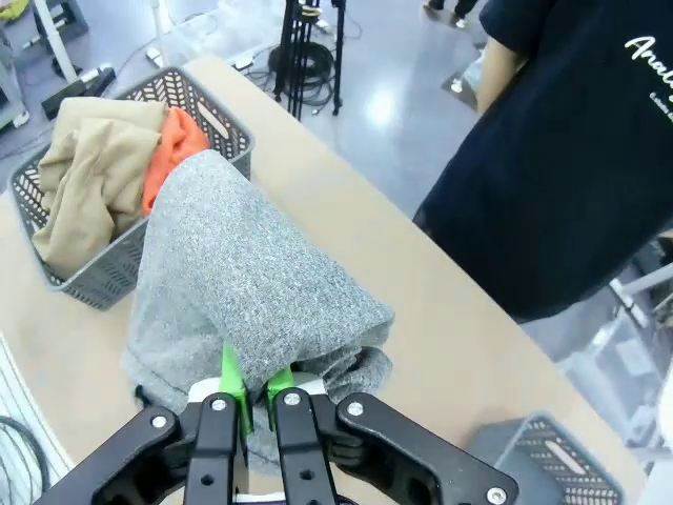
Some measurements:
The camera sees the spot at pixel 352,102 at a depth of 1.80 m.
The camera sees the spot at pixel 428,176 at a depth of 1.68 m.
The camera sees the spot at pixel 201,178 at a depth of 0.16 m.
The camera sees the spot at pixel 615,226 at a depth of 0.39 m.
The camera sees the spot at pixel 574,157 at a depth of 0.38 m.
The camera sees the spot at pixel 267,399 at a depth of 0.12 m.
